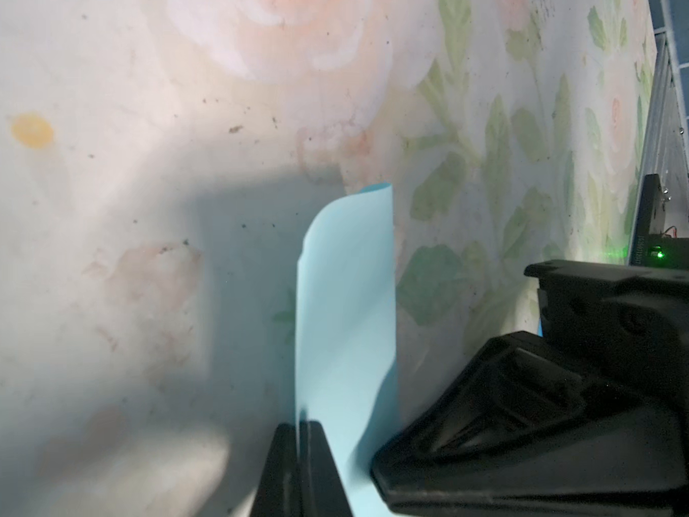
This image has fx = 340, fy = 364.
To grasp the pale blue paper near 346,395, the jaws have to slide right.
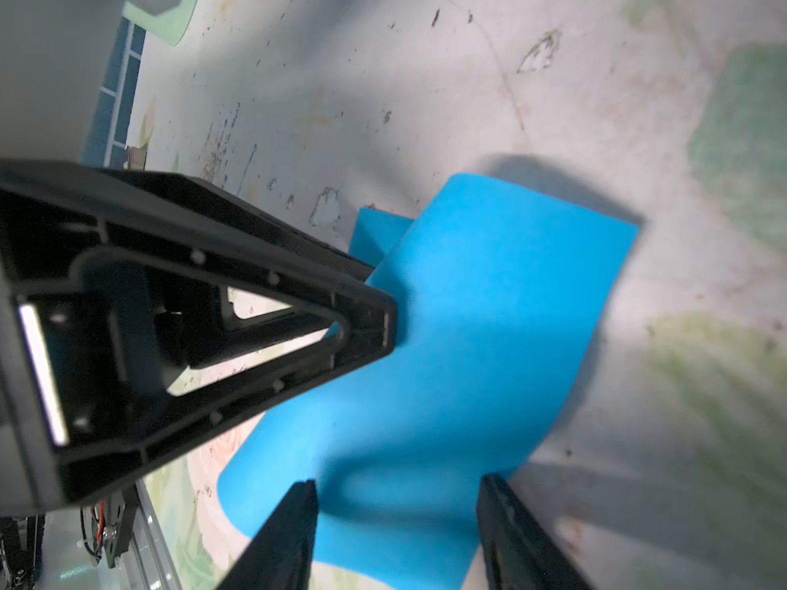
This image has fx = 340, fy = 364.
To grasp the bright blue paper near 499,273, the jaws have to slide right.
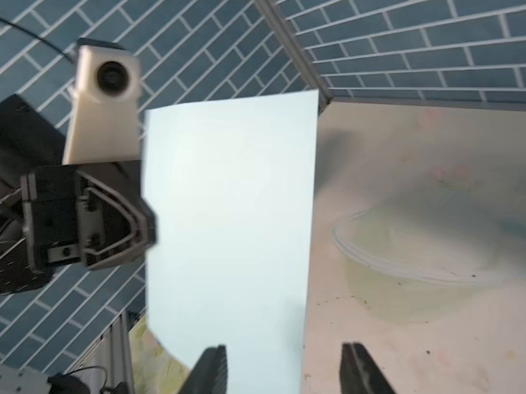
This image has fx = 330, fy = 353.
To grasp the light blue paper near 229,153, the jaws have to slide left.
